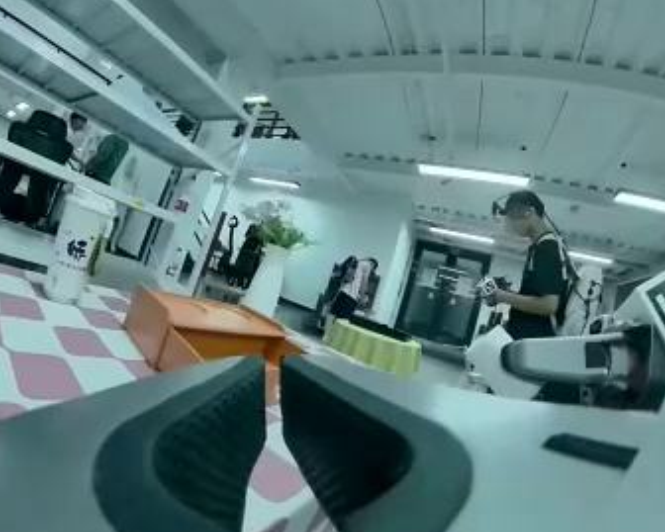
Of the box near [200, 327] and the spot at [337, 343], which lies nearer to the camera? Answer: The box near [200, 327].
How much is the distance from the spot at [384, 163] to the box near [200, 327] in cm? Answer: 419cm.
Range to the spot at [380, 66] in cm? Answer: 216cm.
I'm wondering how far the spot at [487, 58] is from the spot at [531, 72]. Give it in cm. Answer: 34cm.
